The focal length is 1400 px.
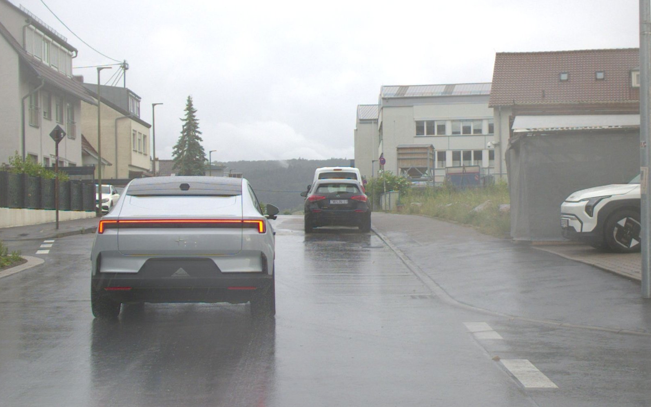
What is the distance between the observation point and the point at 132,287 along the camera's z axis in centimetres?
1415

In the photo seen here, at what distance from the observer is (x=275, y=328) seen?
14.3 meters

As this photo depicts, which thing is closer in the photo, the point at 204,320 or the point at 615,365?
the point at 204,320

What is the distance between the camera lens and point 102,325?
1423cm

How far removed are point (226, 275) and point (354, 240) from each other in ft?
75.2

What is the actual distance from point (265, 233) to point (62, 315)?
2.19 metres

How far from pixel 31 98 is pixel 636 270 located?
46035 mm

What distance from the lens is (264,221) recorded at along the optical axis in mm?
14375

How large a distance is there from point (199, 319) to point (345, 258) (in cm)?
2284

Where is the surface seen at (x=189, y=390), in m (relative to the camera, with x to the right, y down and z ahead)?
(-1.37, 1.87, 14.11)

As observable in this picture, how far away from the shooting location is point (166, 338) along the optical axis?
554 inches

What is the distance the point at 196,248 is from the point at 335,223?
26169mm

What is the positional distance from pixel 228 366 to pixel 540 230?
41.0 ft

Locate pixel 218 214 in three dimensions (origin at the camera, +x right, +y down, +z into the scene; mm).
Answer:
(-1085, 111, 14120)

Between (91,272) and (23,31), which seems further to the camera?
(23,31)

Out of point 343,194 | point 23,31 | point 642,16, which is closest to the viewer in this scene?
point 642,16

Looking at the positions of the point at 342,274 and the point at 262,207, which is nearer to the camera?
the point at 262,207

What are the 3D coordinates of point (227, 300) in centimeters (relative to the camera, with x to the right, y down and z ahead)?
(-101, 99, 1441)

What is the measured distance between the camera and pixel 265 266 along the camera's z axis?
47.0ft

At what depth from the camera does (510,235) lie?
28.8 metres

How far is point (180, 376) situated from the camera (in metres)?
14.1

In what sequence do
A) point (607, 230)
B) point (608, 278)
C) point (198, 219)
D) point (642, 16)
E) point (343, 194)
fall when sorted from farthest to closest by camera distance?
point (343, 194) → point (607, 230) → point (608, 278) → point (642, 16) → point (198, 219)

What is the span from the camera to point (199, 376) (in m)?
14.1
